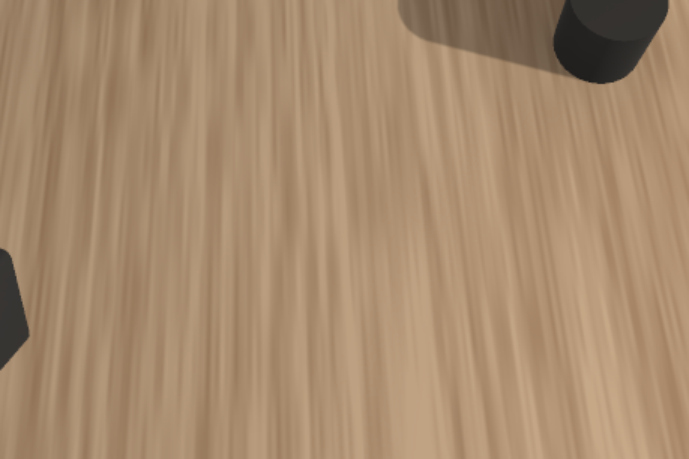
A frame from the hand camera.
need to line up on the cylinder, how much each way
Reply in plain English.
I'd say 6.9 cm right and 1.6 cm up.
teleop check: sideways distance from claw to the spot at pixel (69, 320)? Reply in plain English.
That's 10.5 cm left.
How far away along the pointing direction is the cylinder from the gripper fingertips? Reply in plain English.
Roughly 13.4 cm.
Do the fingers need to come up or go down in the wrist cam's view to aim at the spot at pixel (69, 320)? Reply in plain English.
Move the hand down.
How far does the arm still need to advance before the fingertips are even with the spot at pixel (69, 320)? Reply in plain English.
9.4 cm more.
